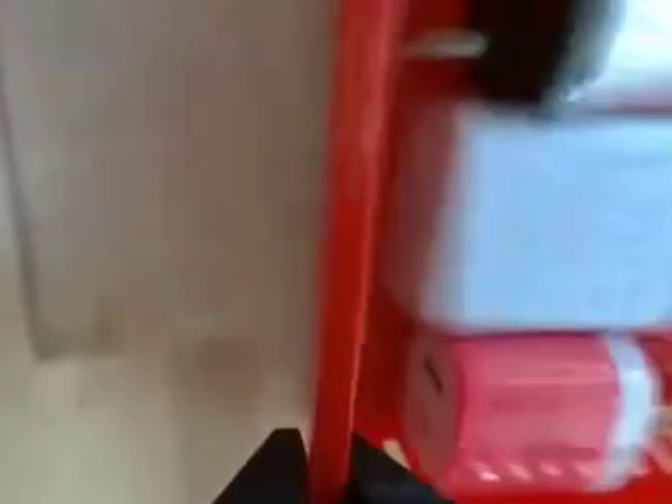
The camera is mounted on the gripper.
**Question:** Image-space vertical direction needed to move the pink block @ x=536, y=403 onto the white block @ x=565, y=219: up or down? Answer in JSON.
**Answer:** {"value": "up"}

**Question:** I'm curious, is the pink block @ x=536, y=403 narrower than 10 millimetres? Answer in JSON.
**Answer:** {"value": false}

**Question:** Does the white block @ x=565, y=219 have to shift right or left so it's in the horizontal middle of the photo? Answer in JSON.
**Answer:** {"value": "left"}

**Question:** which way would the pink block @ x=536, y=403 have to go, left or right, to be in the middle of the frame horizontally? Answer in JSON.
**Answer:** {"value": "left"}

